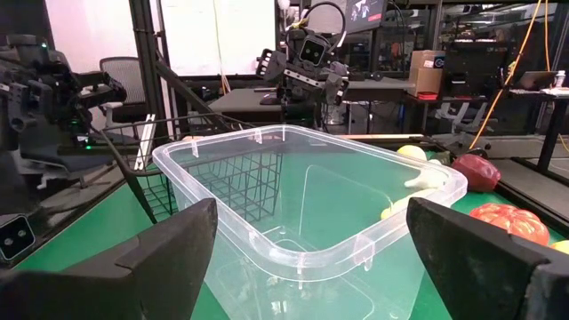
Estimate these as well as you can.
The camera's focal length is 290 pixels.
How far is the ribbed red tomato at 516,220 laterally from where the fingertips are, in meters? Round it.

Maybe 0.25 meters right.

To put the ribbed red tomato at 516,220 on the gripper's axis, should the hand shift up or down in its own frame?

It's down.

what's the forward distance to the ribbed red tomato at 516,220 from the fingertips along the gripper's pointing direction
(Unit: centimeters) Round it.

Roughly 19 centimeters.

